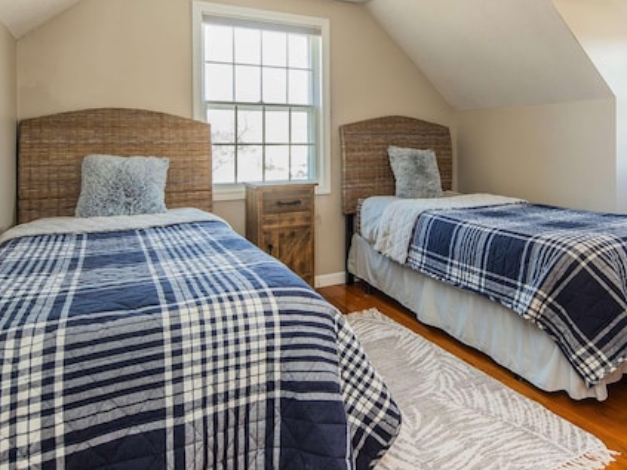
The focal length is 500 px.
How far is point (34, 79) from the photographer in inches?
126

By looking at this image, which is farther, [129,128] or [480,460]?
[129,128]

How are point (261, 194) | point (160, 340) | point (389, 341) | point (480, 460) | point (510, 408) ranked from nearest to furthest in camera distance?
point (160, 340)
point (480, 460)
point (510, 408)
point (389, 341)
point (261, 194)

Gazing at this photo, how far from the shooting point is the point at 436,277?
297cm

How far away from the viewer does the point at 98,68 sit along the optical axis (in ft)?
10.9

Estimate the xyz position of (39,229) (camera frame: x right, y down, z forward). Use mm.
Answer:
(-1317, -35, 2542)

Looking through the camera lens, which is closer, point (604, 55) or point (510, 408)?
point (510, 408)

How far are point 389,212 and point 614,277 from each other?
1696mm

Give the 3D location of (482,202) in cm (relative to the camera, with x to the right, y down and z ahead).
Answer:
(124, -24, 354)

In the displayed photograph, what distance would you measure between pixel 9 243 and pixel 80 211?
74cm

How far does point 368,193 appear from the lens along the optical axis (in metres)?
4.11

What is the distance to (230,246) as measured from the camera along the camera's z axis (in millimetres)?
2077

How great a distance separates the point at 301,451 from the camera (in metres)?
1.29

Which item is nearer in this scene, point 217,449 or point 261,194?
point 217,449

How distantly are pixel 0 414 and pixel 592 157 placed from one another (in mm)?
3540

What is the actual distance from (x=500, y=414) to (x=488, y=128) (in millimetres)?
2773

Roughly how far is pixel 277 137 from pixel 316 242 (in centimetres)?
90

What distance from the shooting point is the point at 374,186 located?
4.13 meters

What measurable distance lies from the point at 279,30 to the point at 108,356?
319 cm

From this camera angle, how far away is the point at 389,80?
420 cm

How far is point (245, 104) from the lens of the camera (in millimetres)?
3791

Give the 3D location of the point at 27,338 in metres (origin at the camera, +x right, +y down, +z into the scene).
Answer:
(-0.64, 0.23, 1.20)

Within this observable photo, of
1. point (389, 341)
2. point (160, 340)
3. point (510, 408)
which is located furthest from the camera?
point (389, 341)
